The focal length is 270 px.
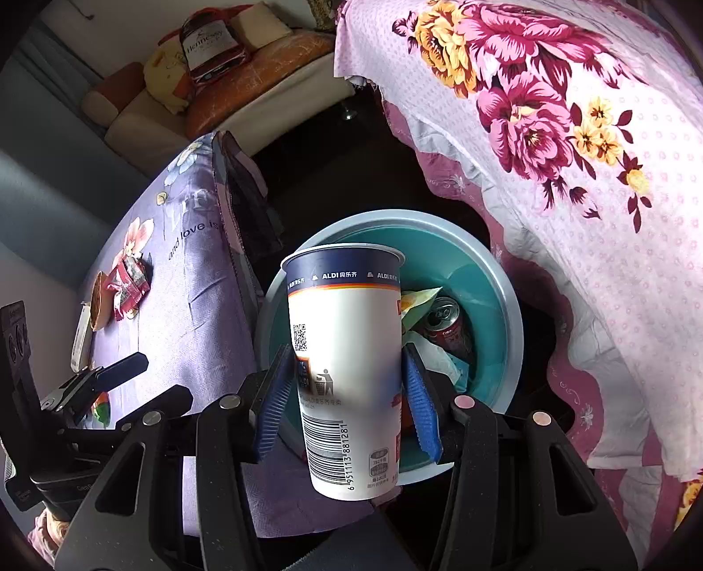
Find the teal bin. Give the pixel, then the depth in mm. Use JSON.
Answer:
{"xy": [507, 308], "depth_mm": 173}

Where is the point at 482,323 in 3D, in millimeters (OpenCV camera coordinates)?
(151, 44, 285)

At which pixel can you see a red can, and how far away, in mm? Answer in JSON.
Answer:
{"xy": [445, 325], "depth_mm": 326}

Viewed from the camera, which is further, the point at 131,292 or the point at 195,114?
the point at 195,114

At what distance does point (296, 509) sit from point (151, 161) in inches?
43.89

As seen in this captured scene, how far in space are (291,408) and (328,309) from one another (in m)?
0.180

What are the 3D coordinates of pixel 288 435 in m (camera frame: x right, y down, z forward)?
(-0.055, 0.130, 0.206)

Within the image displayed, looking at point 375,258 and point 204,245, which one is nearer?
point 375,258

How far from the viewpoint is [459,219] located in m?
0.711

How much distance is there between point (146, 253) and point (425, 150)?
488mm

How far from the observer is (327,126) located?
1067 millimetres

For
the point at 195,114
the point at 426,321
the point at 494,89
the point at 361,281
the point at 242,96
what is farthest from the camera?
the point at 195,114

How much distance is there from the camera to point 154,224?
0.335 metres

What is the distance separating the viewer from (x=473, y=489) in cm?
4.3

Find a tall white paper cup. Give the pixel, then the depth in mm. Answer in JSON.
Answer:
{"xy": [348, 365], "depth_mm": 97}

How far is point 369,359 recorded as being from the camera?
0.324ft

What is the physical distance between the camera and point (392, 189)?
0.841 m

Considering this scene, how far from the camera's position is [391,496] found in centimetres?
22.1

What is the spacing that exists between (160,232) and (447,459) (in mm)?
410

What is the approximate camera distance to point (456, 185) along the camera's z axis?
478 mm
